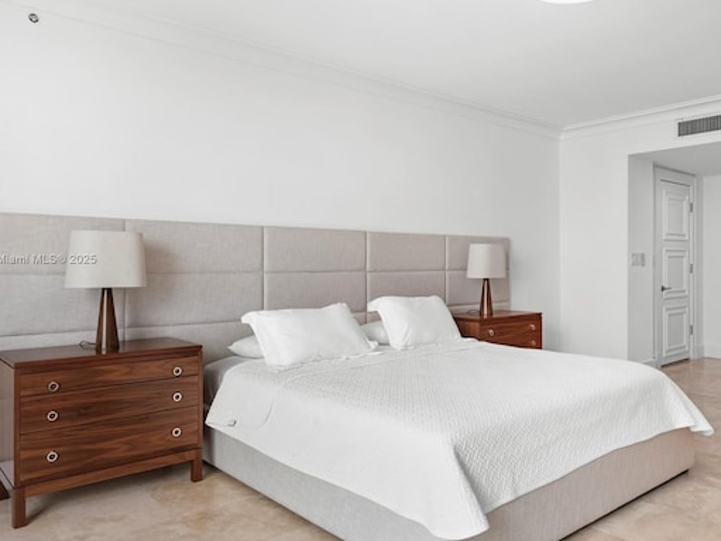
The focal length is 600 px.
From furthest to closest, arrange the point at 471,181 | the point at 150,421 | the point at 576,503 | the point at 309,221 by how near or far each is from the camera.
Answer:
the point at 471,181 > the point at 309,221 > the point at 150,421 > the point at 576,503

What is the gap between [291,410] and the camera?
8.45ft

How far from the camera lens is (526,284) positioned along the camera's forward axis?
229 inches

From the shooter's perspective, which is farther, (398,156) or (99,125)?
(398,156)

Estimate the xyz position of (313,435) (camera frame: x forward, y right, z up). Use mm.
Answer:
(2397, -183, -651)

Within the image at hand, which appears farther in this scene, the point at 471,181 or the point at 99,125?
the point at 471,181

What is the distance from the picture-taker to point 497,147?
553 centimetres

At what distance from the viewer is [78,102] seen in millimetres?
3190

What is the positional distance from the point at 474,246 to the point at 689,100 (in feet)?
7.38

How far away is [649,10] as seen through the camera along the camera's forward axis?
3.25 meters

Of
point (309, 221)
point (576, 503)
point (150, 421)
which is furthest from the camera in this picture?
point (309, 221)

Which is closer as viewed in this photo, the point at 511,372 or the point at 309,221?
the point at 511,372

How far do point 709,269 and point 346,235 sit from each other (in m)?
5.10

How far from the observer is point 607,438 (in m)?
2.57

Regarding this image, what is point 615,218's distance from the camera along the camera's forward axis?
5.77 m

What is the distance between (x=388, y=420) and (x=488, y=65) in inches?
116

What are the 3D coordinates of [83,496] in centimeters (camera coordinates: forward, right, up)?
(289, -131, -107)

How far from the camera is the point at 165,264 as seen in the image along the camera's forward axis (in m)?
3.38

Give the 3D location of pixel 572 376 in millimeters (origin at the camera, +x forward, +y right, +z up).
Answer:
(2813, 987, -493)

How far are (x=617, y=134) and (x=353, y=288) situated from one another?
325cm

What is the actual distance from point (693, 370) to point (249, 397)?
5.17 meters

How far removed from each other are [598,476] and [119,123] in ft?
9.74

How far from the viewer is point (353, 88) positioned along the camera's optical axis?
4.37m
